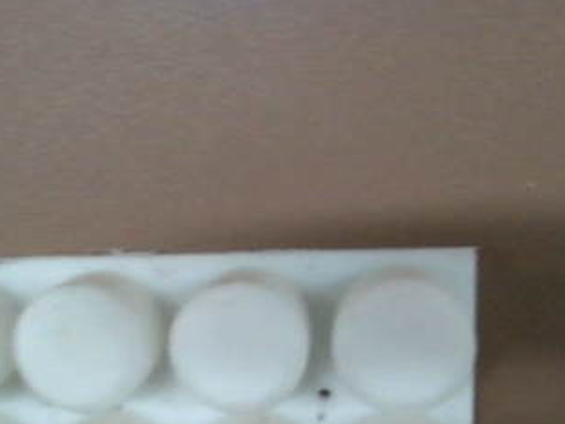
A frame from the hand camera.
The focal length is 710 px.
What is the distance between the camera and point (x=469, y=48)? Roughly is fine.
Answer: About 15 centimeters.
From this vantage point, how far off is point (x=349, y=126)? Roughly is fine.
Answer: About 15 centimeters.
Can you tell how far point (x=193, y=244) is from the camera? Roughly is fine.
Answer: About 16 centimeters.
Work out how far point (x=469, y=48) is from point (x=251, y=173). Roughly is fine.
Answer: About 5 centimeters.
Compare the depth of point (x=35, y=324) and point (x=251, y=173); which is closer to the camera?
Answer: Point (x=35, y=324).
Could you estimate how far point (x=298, y=219) is from the camera? Roughly is fine.
Answer: About 15 centimeters.
How far does the camera sit from point (x=453, y=102)? Roughly is fine.
Answer: About 15 centimeters.
What distance is there between point (x=349, y=126) and point (x=298, y=219)? Roughly is fine.
Answer: About 2 centimeters.
